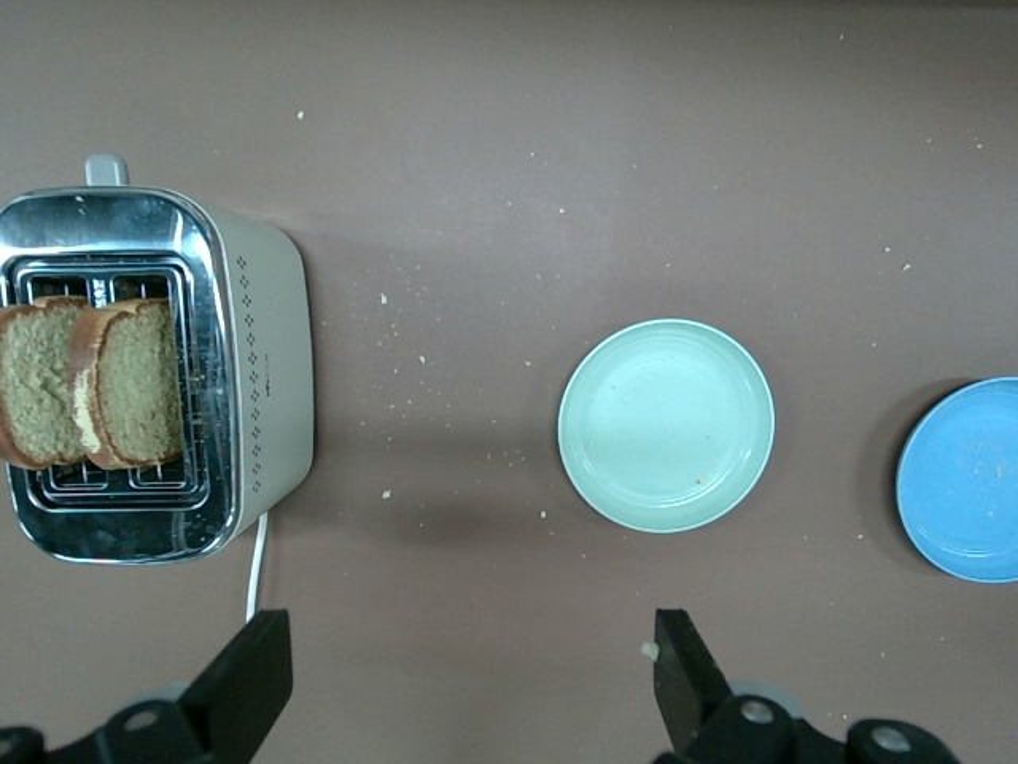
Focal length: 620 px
Input: Which way should the camera pan to bring the toaster to the centre of the view, right or left?
Output: Left.
Input: Taking max over x of the image's centre point and the toaster, which would be picked, the object or the centre?
Output: The centre.
